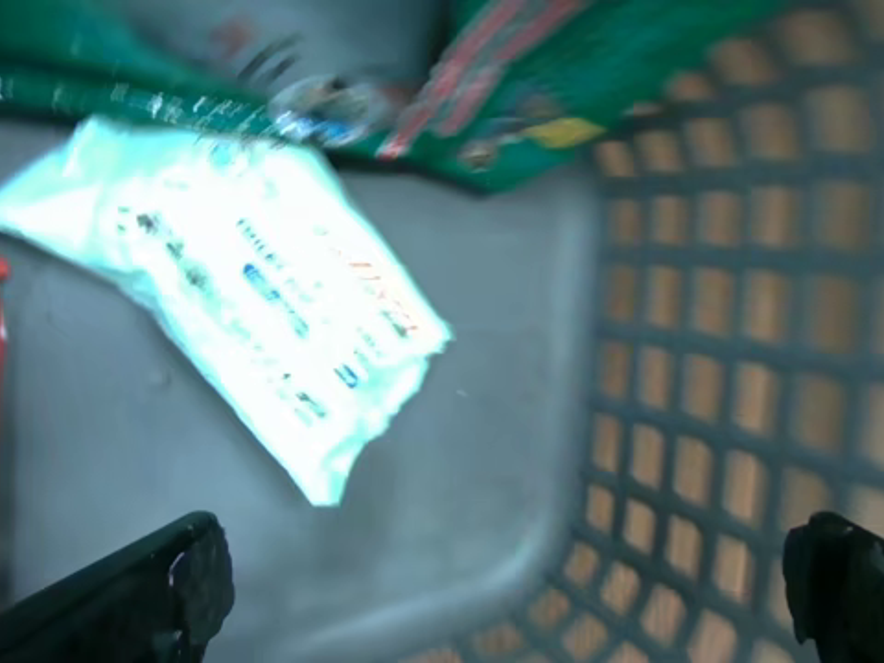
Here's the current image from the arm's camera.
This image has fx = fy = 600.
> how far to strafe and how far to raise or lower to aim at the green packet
Roughly 0.009 metres to the right and 0.067 metres up.
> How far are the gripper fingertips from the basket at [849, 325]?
approx 0.158 metres
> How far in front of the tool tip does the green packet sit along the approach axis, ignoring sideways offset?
About 0.104 metres along the axis.
